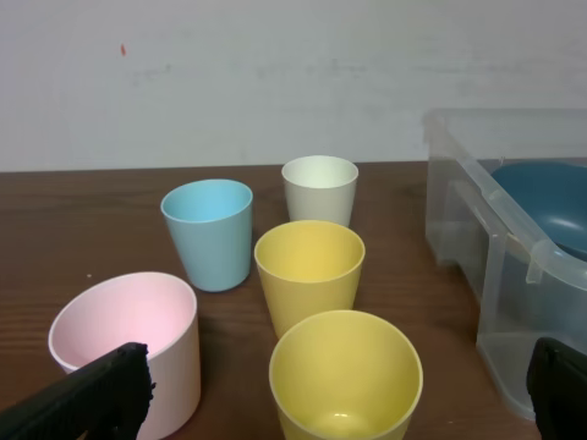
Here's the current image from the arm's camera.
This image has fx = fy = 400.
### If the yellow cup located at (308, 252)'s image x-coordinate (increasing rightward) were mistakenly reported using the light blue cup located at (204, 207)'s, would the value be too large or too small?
too small

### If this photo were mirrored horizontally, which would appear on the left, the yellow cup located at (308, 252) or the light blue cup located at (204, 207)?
the yellow cup

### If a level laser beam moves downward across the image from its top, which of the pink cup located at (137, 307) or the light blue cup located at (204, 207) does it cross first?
the light blue cup

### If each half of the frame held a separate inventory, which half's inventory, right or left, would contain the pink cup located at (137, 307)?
left

